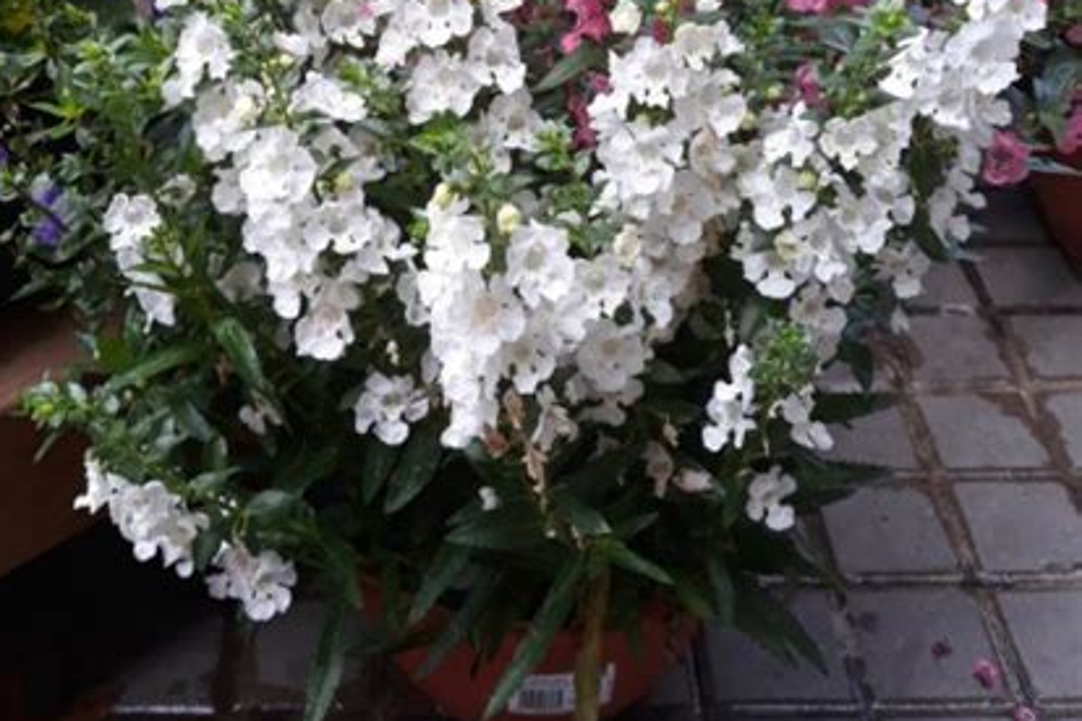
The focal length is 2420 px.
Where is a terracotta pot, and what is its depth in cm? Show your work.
Position in the image: (547, 677)
Endpoints: (427, 696), (686, 649)
Apparent size = sqrt((686 - 427)^2 + (696 - 649)^2) = 263 px
Real size: about 15.1 cm
Distance = focal length * real size / apparent size = 2420 * 15.1 / 263 = 138.9 cm
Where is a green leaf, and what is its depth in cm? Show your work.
Position in the image: (539, 633)
Endpoints: (487, 719), (584, 560)
Apparent size = sqrt((584 - 487)^2 + (719 - 560)^2) = 186 px
Real size: about 9.5 cm
Distance = focal length * real size / apparent size = 2420 * 9.5 / 186 = 123.6 cm
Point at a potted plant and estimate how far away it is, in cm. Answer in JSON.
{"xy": [518, 84], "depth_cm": 118.1}
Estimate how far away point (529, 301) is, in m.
1.11
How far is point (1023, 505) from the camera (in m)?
1.62
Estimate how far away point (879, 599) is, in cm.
153.6
